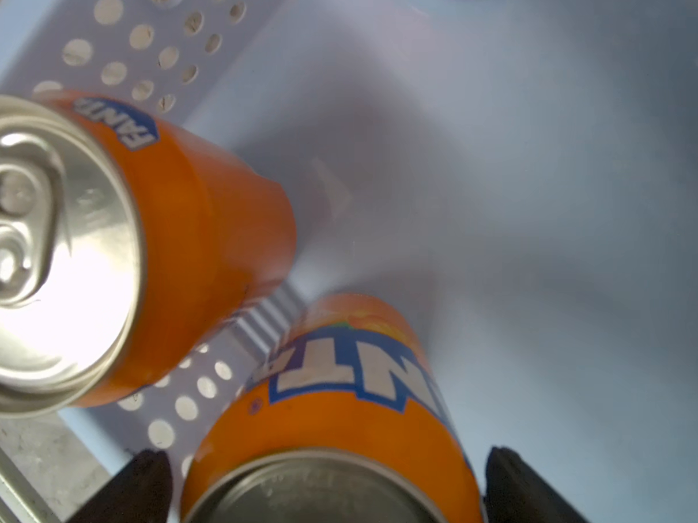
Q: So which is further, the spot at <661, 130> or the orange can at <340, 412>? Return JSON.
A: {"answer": "spot at <661, 130>"}
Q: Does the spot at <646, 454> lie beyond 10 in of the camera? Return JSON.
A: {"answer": false}
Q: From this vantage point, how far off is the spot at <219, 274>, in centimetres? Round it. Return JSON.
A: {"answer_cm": 9}
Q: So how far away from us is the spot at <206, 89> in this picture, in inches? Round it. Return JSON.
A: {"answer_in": 6}
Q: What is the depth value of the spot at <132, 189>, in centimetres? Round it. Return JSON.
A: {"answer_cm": 7}
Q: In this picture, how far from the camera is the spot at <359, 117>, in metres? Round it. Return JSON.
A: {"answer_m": 0.17}
